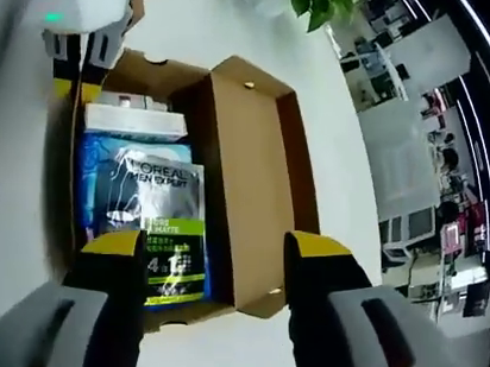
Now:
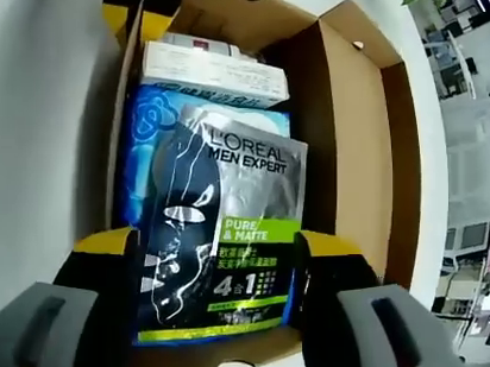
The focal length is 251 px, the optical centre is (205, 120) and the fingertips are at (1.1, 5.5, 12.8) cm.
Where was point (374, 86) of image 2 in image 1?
[267, 114]
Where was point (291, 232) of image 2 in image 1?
[198, 227]
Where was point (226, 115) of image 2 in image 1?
[141, 151]
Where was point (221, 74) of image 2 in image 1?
[137, 122]
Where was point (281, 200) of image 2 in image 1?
[186, 205]
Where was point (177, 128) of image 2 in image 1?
[110, 162]
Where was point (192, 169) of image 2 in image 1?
[121, 187]
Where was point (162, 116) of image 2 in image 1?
[100, 154]
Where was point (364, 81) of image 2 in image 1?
[257, 112]
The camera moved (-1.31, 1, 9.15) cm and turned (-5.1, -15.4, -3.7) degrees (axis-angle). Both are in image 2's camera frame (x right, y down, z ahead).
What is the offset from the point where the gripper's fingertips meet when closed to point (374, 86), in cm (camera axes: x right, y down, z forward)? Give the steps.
Match in image 1: (267, 114)
Lens distortion: too large to triangulate
Depth ≈ 26.1 cm
Right of the camera ≈ 21.1 cm
Down from the camera ≈ -4.3 cm
Offset = (right, down, depth) − fingertips = (21.1, -4.3, 26.1) − (1.1, 5.5, 12.8) = (20.0, -9.8, 13.3) cm
Would the fingertips close on that exact spot? no
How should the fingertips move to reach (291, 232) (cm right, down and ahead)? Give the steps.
Match in image 1: (198, 227)
Lens distortion: too large to triangulate
Depth ≈ 18.5 cm
Right of the camera ≈ 7.1 cm
Down from the camera ≈ 9.3 cm
Offset = (right, down, depth) − fingertips = (7.1, 9.3, 18.5) − (1.1, 5.5, 12.8) = (6.0, 3.8, 5.7) cm
Would the fingertips close on that exact spot? no
